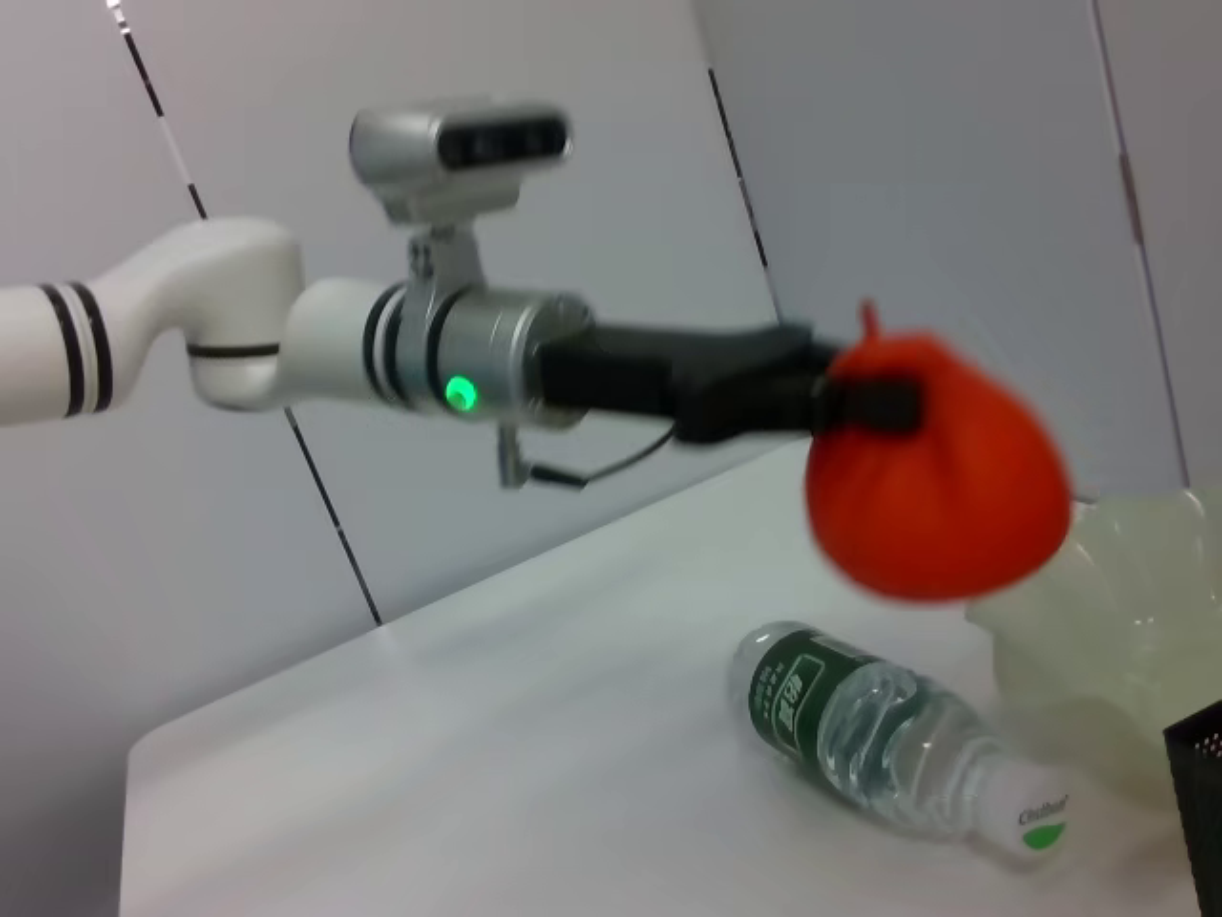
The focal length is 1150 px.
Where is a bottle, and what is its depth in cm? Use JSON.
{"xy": [875, 734], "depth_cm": 46.8}
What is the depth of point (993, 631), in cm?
50.7
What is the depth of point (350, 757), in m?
0.703
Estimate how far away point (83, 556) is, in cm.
82.0
